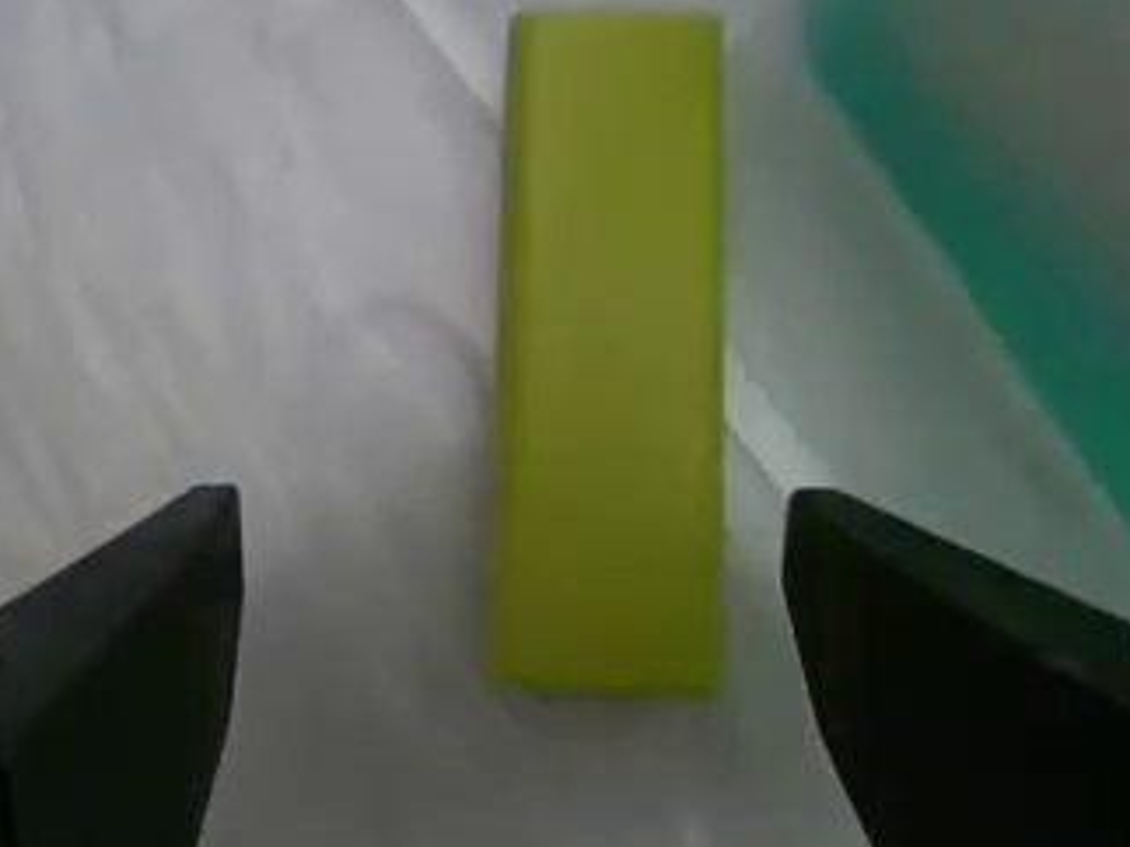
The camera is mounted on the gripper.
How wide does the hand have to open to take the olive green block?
0.024 m

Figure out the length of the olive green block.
0.076 m

